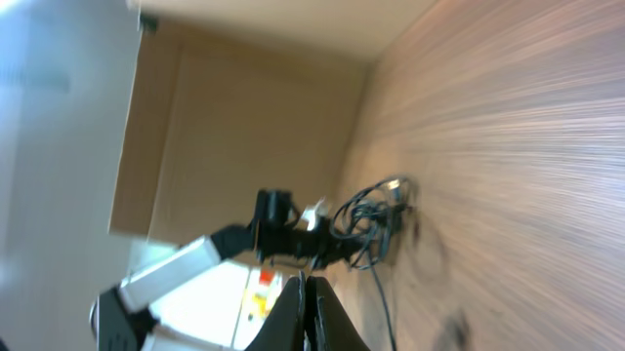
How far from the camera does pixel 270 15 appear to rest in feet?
2.705

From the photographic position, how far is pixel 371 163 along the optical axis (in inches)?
29.30

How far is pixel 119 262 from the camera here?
8.148 ft

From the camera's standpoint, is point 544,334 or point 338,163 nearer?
point 544,334

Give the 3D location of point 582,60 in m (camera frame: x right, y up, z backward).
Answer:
(0.212, 0.088, -0.244)

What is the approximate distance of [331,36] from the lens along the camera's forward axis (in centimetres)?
87.2

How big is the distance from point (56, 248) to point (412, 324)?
9.803 feet

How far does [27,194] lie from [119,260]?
85.6cm

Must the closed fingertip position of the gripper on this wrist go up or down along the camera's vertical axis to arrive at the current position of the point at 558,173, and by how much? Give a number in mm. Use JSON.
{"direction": "up", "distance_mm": 36}

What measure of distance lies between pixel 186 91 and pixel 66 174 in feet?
6.678

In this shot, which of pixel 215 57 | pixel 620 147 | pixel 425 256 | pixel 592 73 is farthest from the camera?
pixel 215 57

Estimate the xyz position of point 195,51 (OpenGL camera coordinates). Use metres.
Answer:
(-0.369, 0.401, -1.023)

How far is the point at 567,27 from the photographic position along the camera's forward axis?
0.266m

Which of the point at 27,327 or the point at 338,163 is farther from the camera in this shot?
the point at 27,327

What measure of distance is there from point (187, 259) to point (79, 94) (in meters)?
2.500

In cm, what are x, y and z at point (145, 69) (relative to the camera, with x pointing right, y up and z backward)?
(-53.3, 34.3, -102.6)

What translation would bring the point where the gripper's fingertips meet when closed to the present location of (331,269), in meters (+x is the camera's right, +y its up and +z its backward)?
(0.062, -0.229, -0.781)

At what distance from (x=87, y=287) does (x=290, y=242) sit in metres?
2.700

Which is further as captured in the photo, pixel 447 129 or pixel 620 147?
pixel 447 129

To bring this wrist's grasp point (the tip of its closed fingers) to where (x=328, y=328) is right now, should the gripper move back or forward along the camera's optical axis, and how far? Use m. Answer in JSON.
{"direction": "back", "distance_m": 0.032}

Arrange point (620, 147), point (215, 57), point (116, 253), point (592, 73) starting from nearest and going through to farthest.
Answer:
1. point (620, 147)
2. point (592, 73)
3. point (215, 57)
4. point (116, 253)

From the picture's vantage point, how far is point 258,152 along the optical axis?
1062 mm

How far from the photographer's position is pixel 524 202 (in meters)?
0.266

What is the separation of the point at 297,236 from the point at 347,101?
609 mm

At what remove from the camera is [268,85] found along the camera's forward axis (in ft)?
3.412

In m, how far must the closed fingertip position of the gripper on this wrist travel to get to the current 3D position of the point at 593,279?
0.209

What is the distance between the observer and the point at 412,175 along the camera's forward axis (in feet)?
1.642
